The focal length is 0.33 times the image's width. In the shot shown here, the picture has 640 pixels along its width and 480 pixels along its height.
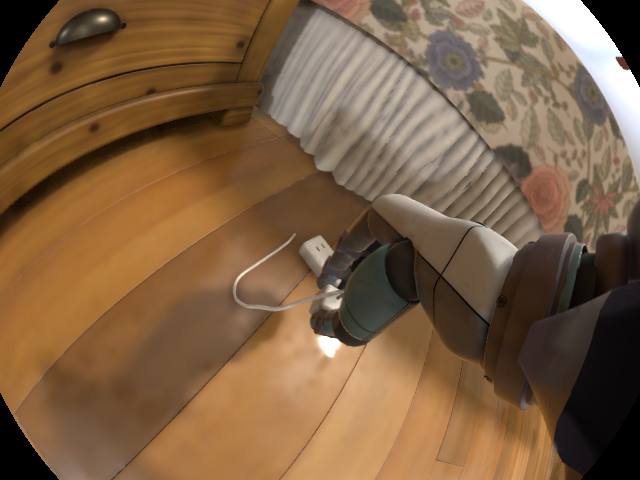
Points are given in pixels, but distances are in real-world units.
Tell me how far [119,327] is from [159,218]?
0.16 meters

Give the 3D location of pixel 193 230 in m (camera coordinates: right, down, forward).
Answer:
(-0.179, -0.013, 0.265)

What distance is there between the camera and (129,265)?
0.631 feet

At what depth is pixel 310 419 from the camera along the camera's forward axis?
0.20 meters

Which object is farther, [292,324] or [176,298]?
[292,324]

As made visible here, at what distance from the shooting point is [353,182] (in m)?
0.45

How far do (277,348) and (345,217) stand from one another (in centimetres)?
28.9

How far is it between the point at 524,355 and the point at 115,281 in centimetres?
32.9

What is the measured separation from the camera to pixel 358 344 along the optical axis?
12.1 centimetres

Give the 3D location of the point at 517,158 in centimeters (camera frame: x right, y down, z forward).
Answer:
(37.9, -15.6, 26.3)

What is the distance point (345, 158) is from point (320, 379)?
16.77 inches

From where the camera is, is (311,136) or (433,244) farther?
(311,136)

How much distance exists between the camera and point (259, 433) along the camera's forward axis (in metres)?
0.16

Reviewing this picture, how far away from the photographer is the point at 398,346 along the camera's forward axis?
0.32 meters

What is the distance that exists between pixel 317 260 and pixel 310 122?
34.4 centimetres

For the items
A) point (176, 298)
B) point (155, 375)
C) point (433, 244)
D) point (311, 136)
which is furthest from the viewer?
point (311, 136)

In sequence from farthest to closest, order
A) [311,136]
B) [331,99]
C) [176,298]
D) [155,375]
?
[311,136], [331,99], [176,298], [155,375]

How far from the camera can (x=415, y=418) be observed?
247 millimetres

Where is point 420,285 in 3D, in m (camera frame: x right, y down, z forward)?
(0.041, 0.019, 0.079)

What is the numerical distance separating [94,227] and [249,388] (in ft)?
0.99

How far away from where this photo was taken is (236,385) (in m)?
0.19

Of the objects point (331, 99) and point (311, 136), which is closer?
point (331, 99)

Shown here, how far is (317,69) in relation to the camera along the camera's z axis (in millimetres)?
384
